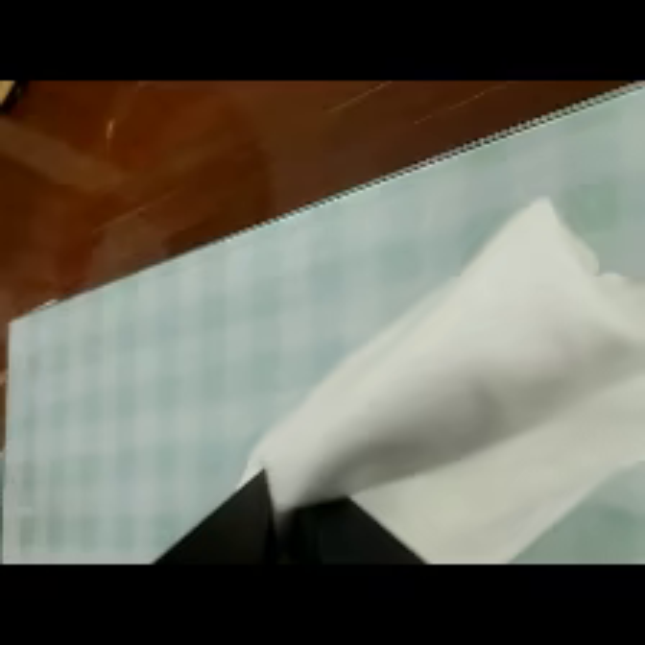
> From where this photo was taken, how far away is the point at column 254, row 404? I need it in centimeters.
The point at column 254, row 404 sits about 68.1 centimetres away.
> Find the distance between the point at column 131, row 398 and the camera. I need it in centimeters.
Around 82.3 centimetres.
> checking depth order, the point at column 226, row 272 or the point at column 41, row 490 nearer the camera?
It looks like the point at column 226, row 272 is nearer.
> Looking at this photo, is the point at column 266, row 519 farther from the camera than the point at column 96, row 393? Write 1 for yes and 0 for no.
0
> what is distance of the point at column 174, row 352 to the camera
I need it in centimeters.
Roughly 77.5 centimetres from the viewpoint.
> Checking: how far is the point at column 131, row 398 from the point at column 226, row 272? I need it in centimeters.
Best guess: 21.6 centimetres.
